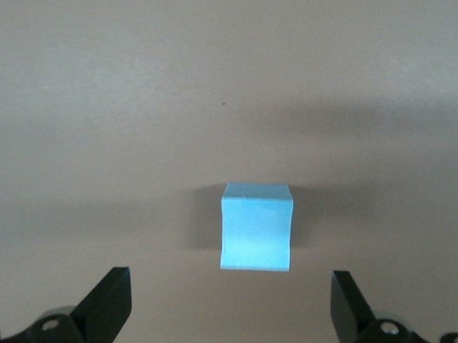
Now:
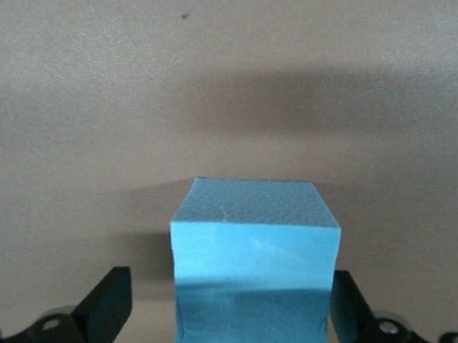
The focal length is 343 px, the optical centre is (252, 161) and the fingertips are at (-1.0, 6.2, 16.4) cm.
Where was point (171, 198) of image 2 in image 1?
[215, 192]
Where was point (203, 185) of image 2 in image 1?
[231, 185]
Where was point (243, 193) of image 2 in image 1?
[252, 188]
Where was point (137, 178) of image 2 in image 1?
[198, 182]
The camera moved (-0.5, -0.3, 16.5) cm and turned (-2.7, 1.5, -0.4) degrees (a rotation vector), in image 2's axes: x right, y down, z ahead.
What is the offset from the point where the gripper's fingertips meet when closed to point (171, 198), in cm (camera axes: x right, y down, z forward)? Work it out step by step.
In image 1: (215, 192)
Lens distortion: small
Corrected for the turn = (215, 192) rotated by (2.7, -1.5, 0.4) degrees = (206, 176)
Shift in x = 206 - 171 = 35 px
Pixels from centre = 206 - 252 = -46 px
Depth = (focal length * move right - pixels from centre * move ahead) / shift = (343 * (-0.5) - (-46) * 16.5) / 35 = (-171.5 - (-759)) / 35 = 587.5 / 35 = 16.8 cm
Right of the camera = (x - centre x) * depth / focal length = (171 - 252) * 16.8 / 343 = -4.0 cm
Down from the camera = (y - centre y) * depth / focal length = (198 - 161) * 16.8 / 343 = 1.8 cm
From the fingertips = (right, down, depth) - fingertips = (-4.0, 1.8, 16.8) - (-1.0, 6.2, 16.4) = (-3.0, -4.4, 0.4) cm
Would closing now pinch that exact spot? no
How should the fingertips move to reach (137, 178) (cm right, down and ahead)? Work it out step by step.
In image 1: (198, 182)
Lens distortion: small
Corrected for the turn = (198, 182) rotated by (2.7, -1.5, 0.4) degrees = (189, 165)
Shift in x = 189 - 137 = 52 px
Pixels from centre = 189 - 252 = -63 px
Depth = (focal length * move right - pixels from centre * move ahead) / shift = (343 * (-0.5) - (-63) * 16.5) / 52 = (-171.5 - (-1039.5)) / 52 = 868 / 52 = 16.7 cm
Right of the camera = (x - centre x) * depth / focal length = (137 - 252) * 16.7 / 343 = -5.6 cm
Down from the camera = (y - centre y) * depth / focal length = (178 - 161) * 16.7 / 343 = 0.8 cm
From the fingertips = (right, down, depth) - fingertips = (-5.6, 0.8, 16.7) - (-1.0, 6.2, 16.4) = (-4.6, -5.4, 0.3) cm
Would closing now pinch that exact spot? no
